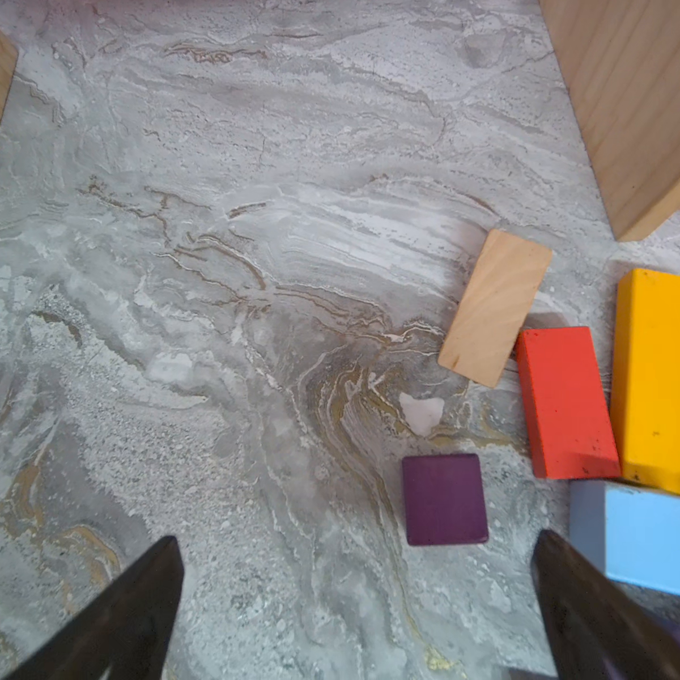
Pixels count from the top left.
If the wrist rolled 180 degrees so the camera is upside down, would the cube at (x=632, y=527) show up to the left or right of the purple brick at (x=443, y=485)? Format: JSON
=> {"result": "left"}
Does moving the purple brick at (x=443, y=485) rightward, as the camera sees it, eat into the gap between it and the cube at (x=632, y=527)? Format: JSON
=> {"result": "yes"}
